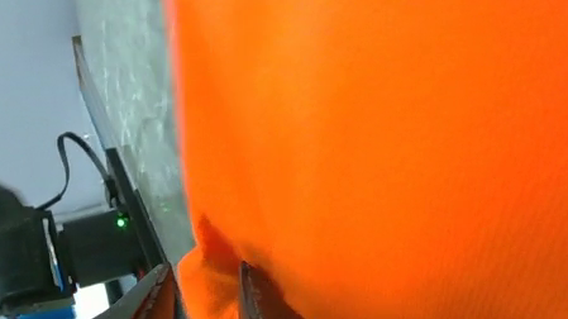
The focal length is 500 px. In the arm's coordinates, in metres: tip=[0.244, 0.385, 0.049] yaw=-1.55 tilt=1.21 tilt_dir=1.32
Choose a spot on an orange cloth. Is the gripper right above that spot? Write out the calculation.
Orange cloth: pixel (396, 79)
Where the gripper would land: (254, 264)
Gap right in the picture ~ 0.030 m
Gap up in the picture ~ 0.067 m
Picture right, in the arm's axes = (cos(yaw), sin(yaw)) = (cos(-1.55), sin(-1.55)) = (0.021, -1.000)
Picture up, in the arm's axes = (-sin(yaw), cos(yaw)) = (1.000, 0.021)
Move = gap right * picture right + gap up * picture up = 0.030 * (0.021, -1.000) + 0.067 * (1.000, 0.021) = (0.068, -0.029) m
New position = tip + move = (0.244, 0.385) + (0.068, -0.029) = (0.312, 0.356) m
Length of the move = sqrt(0.068**2 + (-0.029)**2) = 0.074 m
Lined up (within 0.02 m)? 0.074 >= 0.02, so no
